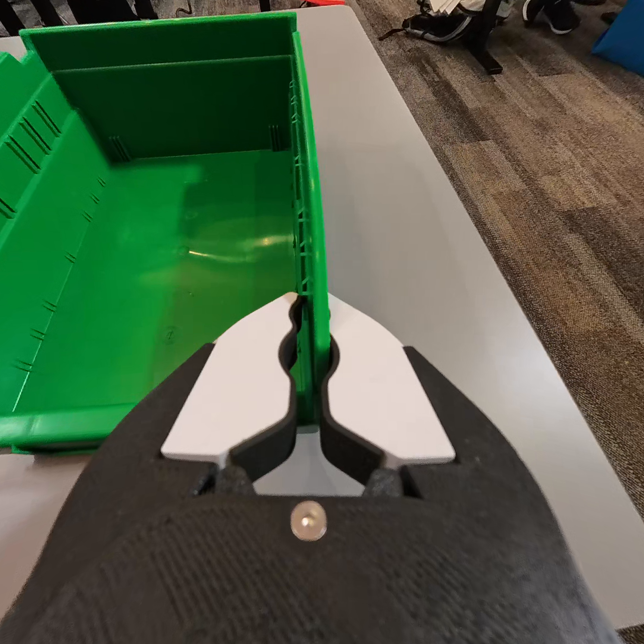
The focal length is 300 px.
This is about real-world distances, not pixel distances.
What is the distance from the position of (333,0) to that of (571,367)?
9.183 ft

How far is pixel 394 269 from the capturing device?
0.24 meters

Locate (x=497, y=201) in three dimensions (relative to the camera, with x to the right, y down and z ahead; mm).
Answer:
(723, -505, 1259)

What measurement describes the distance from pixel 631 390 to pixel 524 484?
3.954 ft

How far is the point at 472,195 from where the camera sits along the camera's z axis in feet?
4.19

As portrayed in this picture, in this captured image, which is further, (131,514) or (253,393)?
(253,393)

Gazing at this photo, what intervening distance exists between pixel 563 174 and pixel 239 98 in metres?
1.62

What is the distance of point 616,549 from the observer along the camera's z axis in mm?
160

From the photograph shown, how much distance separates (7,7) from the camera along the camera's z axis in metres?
1.30

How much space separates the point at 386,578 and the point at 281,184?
11.34 inches

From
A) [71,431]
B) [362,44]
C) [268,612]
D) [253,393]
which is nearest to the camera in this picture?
[268,612]

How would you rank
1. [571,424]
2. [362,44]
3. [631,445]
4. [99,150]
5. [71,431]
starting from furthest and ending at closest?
[631,445] → [362,44] → [99,150] → [571,424] → [71,431]

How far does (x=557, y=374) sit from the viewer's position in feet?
0.66

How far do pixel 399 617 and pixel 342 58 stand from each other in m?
0.53

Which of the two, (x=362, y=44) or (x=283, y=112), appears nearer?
(x=283, y=112)

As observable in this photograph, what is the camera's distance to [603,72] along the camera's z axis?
1726mm

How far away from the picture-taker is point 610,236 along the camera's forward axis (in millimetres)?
1170

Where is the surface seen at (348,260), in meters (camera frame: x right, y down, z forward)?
(0.021, -0.052, 0.243)

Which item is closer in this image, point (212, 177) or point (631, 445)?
point (212, 177)

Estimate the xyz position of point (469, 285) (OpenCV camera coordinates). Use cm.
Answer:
(11.1, -2.9, 23.2)

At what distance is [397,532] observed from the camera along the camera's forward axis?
51 mm

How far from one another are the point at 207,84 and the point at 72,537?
0.32 m

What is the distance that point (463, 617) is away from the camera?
43 millimetres
